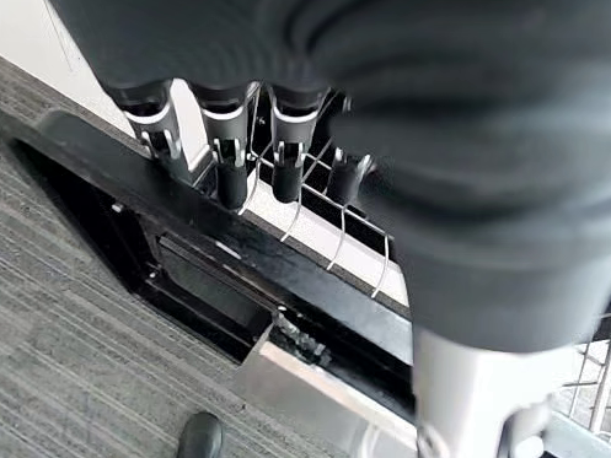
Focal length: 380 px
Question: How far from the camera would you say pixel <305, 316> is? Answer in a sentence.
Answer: The camera depth at pixel <305, 316> is 5.2 in.

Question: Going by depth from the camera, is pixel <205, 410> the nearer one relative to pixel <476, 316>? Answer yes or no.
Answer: No.

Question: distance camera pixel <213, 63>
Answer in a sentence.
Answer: The estimated depth of pixel <213, 63> from the camera is 3.0 in.

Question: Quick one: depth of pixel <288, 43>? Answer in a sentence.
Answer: Along the camera's viewing axis, pixel <288, 43> is 2.6 in out.

